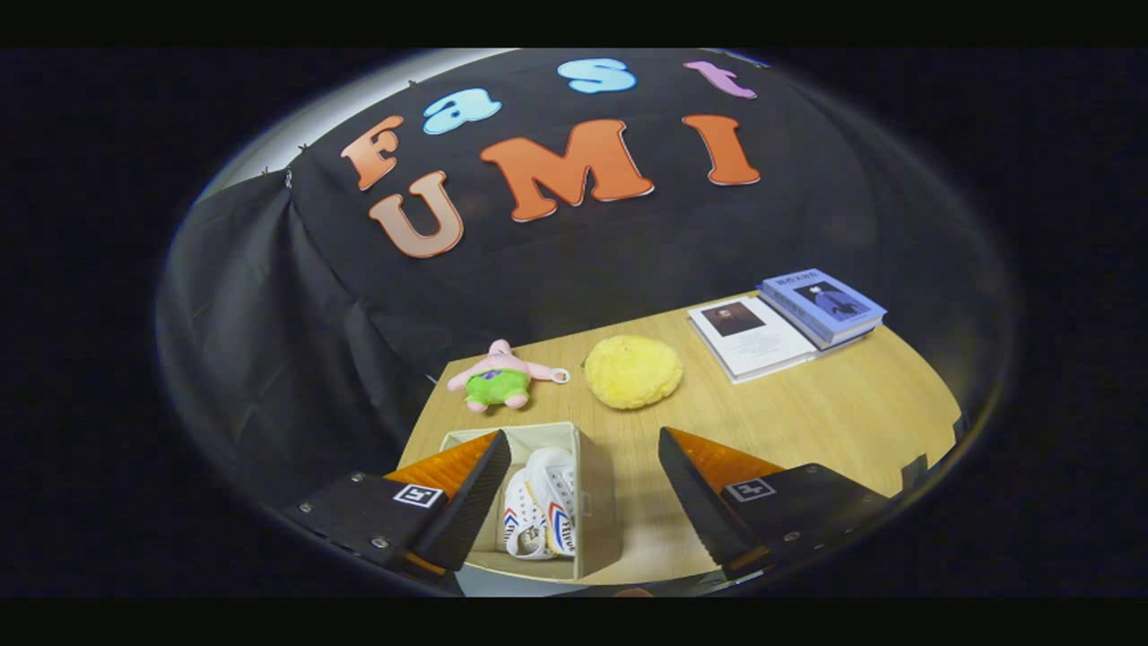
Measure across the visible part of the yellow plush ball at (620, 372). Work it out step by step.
True span ≈ 16.5 cm
Edge pixels: (585, 372), (682, 372)
Span in pixels = 682 - 585 = 97 px
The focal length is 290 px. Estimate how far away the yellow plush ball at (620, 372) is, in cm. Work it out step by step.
Depth = focal length * true span / span in pixels = 290 * 16.5 / 97 = 49.3 cm
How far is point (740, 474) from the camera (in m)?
0.096
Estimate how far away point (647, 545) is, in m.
0.270
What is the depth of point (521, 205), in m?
0.651
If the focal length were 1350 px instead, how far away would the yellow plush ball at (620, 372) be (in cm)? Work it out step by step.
Depth = focal length * true span / span in pixels = 1350 * 16.5 / 97 = 229.6 cm
